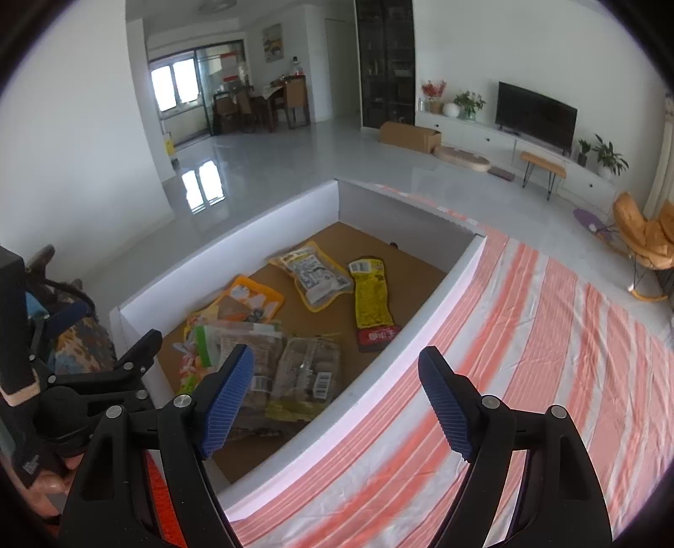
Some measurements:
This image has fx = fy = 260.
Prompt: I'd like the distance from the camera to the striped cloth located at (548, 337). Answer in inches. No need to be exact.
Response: about 12 in

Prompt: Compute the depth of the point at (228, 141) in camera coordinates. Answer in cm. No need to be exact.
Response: about 337 cm

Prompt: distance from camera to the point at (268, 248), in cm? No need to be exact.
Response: about 44 cm

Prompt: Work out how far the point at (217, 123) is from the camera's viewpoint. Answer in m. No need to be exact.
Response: about 3.80 m

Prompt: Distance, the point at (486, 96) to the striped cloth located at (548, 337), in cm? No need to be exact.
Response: about 279 cm

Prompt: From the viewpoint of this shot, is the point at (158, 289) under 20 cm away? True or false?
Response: false

